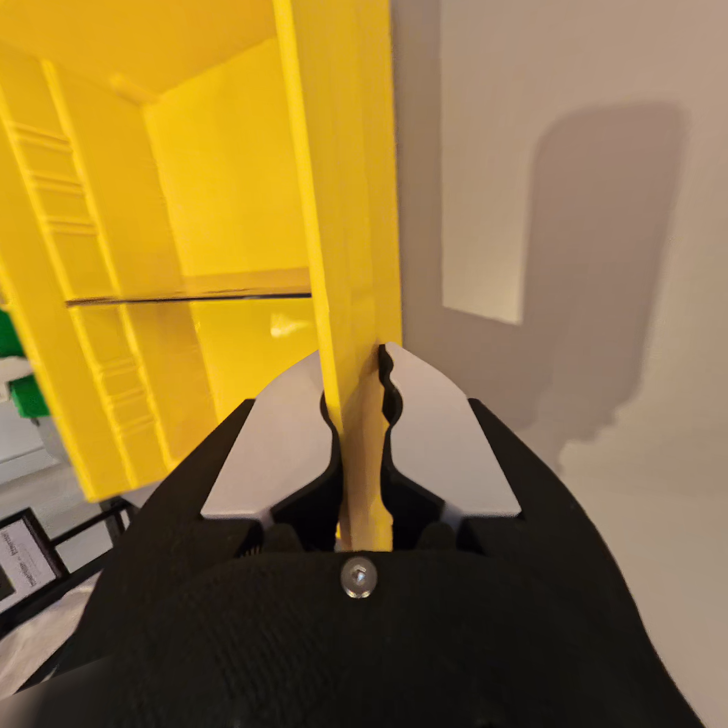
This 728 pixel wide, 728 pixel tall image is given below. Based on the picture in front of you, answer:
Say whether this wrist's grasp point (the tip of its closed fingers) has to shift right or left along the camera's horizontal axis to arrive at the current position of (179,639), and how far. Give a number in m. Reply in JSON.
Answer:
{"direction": "left", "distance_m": 0.025}

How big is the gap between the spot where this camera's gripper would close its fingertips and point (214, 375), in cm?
15.1

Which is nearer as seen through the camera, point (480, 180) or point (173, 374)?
point (480, 180)

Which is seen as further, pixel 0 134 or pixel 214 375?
pixel 214 375

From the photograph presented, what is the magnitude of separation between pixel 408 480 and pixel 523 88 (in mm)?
166

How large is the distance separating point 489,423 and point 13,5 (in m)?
0.264

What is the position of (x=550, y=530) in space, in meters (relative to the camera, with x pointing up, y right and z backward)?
(-0.033, 0.037, -0.060)

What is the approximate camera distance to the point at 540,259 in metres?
0.142

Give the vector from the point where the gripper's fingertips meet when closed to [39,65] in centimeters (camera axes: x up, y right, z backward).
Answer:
(14.7, -16.6, -1.2)

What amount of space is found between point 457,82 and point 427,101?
0.015 m

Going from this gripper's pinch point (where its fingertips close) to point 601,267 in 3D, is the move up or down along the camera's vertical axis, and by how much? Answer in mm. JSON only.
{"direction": "up", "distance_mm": 35}

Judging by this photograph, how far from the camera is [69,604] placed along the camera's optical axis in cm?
46.7

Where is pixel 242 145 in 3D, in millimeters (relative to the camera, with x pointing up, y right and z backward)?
(125, -69, -174)

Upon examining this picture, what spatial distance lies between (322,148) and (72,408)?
22.1 centimetres

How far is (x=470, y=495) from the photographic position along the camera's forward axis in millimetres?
67

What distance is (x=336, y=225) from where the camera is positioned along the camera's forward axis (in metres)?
0.092

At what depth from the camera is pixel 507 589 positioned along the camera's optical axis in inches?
1.91

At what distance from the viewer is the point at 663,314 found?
0.125 meters

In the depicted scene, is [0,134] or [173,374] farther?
[173,374]

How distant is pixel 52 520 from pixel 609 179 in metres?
3.316

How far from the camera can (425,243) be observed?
0.548ft

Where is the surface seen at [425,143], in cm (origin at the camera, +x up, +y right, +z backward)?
(11.1, 3.1, -15.4)

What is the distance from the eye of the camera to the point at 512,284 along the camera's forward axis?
0.495ft

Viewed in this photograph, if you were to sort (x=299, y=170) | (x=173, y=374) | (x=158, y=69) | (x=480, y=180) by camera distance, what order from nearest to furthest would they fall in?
(x=299, y=170) < (x=480, y=180) < (x=158, y=69) < (x=173, y=374)

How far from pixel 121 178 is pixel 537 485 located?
0.875 ft

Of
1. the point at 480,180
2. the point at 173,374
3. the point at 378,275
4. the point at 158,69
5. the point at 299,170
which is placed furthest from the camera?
the point at 173,374

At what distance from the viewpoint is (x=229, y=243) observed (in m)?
0.197
